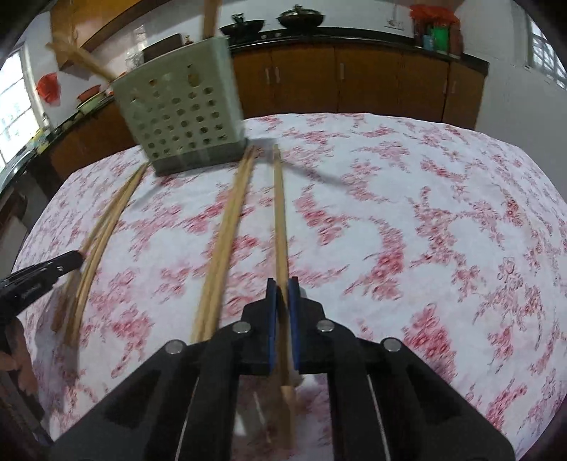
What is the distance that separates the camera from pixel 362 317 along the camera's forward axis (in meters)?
0.114

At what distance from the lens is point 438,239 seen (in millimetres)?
139

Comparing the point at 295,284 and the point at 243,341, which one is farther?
the point at 295,284

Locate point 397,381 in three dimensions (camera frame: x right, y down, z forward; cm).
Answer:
(3.7, 4.7, 4.9)

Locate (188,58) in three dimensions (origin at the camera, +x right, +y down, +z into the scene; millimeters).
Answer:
(-86, -159, 139)

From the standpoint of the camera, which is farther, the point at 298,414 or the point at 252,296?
the point at 252,296

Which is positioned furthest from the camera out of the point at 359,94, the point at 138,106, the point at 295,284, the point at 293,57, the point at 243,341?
the point at 359,94

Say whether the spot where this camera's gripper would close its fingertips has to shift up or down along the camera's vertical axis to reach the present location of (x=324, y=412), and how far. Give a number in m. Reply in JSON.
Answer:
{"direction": "down", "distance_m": 0.057}

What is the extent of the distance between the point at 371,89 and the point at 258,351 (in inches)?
57.72

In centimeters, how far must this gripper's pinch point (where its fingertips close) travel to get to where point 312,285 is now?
1.8

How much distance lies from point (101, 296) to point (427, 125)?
1.637ft

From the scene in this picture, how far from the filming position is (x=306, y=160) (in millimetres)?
224

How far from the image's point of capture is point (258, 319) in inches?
3.41

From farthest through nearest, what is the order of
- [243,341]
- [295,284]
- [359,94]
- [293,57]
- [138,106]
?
[359,94]
[293,57]
[138,106]
[295,284]
[243,341]

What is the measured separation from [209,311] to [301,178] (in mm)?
143

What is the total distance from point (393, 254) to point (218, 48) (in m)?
0.229

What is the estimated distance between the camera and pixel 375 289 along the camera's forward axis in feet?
0.406

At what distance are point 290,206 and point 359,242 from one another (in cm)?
6.3

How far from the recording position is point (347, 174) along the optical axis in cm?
20.1

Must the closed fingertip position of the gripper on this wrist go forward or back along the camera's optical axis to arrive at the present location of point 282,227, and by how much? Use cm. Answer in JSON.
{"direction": "forward", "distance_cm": 3.2}

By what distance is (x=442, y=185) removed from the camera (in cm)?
18.0

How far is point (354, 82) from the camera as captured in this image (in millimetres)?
1043

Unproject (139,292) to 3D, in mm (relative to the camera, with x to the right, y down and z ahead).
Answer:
(-112, 48, 140)

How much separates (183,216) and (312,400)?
7.05 inches

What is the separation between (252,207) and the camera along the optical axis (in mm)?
184

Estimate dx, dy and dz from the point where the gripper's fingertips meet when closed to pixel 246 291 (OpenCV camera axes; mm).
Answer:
(-24, 2, 6)

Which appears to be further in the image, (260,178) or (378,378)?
(260,178)
